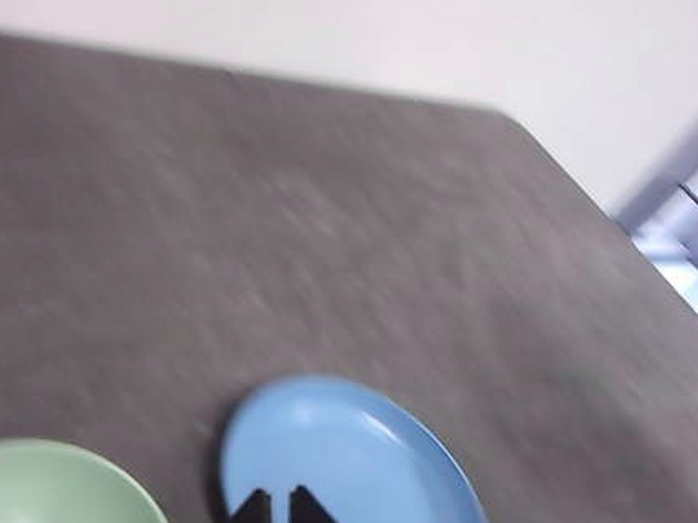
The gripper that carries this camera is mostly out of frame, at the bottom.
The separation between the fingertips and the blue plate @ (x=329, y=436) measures 16.9 inches.
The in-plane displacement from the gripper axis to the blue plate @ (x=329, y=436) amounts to 1.3 inches right and 7.6 inches down.
